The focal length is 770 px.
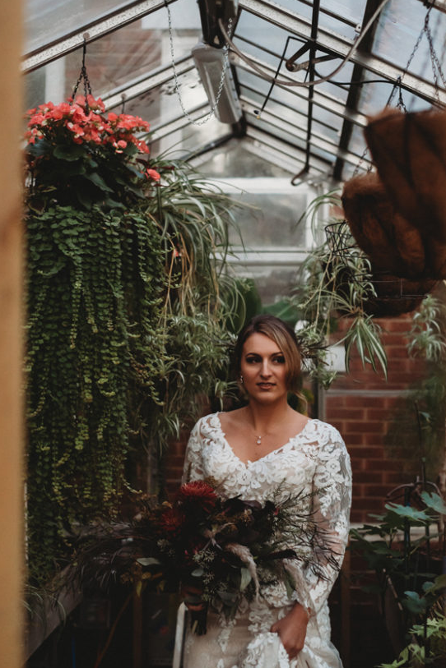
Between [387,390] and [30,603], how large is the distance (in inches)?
95.6

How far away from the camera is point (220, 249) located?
3527mm

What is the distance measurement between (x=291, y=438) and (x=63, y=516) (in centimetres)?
80

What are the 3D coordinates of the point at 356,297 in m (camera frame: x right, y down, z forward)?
(0.52, -0.14, 2.98)

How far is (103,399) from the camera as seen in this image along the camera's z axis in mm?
2438

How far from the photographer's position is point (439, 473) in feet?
13.6

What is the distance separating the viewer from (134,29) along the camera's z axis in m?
3.14

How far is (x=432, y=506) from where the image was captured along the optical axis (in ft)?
9.48

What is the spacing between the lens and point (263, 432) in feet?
8.71

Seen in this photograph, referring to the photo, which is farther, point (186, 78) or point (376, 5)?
point (186, 78)

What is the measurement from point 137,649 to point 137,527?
5.67ft

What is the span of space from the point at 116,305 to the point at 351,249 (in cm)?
115

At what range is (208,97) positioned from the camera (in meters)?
3.79

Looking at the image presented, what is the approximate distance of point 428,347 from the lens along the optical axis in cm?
392

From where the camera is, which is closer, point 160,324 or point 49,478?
point 49,478

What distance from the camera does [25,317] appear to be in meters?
2.36

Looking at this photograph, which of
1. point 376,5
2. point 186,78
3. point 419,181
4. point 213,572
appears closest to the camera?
point 419,181

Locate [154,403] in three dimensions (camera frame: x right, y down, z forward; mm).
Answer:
(-285, 287, 3199)

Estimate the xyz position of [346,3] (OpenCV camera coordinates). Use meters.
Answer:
(0.43, -1.15, 2.69)

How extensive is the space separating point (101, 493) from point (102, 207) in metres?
0.93

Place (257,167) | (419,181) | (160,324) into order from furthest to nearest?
(257,167)
(160,324)
(419,181)

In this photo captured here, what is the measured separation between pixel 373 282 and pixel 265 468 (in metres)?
0.70

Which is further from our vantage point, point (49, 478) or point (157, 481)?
point (157, 481)
